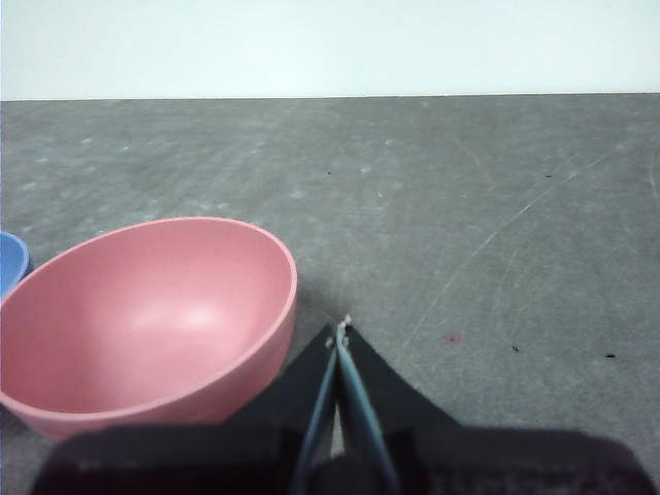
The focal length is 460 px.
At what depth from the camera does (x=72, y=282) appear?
273mm

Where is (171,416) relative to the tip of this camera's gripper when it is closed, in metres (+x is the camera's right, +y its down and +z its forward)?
(-0.063, 0.039, 0.044)

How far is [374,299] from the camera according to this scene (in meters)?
0.330

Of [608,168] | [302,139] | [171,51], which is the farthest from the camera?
[171,51]

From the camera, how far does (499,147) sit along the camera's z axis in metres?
0.536

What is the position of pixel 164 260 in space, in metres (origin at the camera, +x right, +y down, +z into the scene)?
(-0.112, 0.009, 0.299)

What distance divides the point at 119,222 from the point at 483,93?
1.805 ft

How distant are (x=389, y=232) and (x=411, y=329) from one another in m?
0.119

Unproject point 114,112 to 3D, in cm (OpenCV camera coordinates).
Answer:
(-35.9, -21.4, 75.1)

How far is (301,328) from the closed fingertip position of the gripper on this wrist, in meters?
0.183

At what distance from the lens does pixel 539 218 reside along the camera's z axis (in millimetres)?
404

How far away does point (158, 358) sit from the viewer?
29.7 centimetres

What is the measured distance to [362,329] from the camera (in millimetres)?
306

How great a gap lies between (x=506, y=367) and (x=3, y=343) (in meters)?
0.264

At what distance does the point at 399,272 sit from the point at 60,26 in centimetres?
75.5

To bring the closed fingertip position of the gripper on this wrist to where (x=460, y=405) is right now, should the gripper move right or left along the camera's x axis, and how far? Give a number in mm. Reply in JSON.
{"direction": "right", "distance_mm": 66}

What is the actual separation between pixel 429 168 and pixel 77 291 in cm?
35.7

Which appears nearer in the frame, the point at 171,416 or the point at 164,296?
the point at 171,416

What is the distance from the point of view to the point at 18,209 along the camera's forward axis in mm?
483

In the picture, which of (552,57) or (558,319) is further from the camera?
(552,57)

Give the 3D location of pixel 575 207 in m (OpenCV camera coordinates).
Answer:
(0.210, -0.034, 0.413)

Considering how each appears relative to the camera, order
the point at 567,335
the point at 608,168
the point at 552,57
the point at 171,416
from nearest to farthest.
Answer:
1. the point at 171,416
2. the point at 567,335
3. the point at 608,168
4. the point at 552,57

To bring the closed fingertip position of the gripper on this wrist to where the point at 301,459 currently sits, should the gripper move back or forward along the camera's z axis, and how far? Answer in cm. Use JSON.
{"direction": "back", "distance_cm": 5.8}

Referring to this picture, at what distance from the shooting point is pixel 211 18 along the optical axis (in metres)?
0.721

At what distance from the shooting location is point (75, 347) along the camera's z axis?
0.866 feet

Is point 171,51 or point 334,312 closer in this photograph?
point 334,312

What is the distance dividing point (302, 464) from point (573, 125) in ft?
1.998
